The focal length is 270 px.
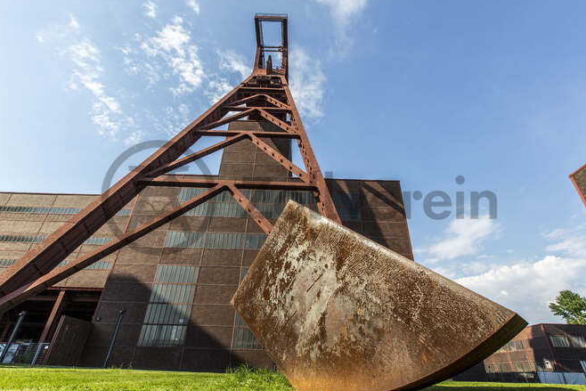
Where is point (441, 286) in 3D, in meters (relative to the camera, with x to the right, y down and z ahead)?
(1.29, 0.79, 2.32)

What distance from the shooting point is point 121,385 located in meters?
3.23

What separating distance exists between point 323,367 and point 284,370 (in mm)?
533

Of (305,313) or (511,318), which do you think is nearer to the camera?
(511,318)

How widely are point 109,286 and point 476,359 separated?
23156 mm

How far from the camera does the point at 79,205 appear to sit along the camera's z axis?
97.8 ft

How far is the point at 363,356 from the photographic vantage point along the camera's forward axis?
2580 millimetres

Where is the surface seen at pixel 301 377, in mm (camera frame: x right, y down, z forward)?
(94, 1972, 2930)

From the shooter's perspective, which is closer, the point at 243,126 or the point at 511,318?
the point at 511,318

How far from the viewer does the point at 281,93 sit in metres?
11.2

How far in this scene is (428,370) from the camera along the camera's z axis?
2.19 metres

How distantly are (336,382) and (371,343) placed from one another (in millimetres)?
577

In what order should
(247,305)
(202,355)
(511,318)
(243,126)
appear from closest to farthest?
(511,318) → (247,305) → (202,355) → (243,126)

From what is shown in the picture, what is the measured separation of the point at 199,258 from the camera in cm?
1994

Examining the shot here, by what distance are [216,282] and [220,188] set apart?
1502cm

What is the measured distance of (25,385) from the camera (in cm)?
299

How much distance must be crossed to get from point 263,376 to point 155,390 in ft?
7.76

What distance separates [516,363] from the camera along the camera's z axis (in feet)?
134

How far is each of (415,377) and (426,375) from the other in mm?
90

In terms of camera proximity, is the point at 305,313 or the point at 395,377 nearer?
the point at 395,377

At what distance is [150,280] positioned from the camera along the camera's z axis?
1955 centimetres

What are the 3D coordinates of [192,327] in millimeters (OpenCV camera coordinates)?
(-6552, 8653, 17912)

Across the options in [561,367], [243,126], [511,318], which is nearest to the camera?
[511,318]
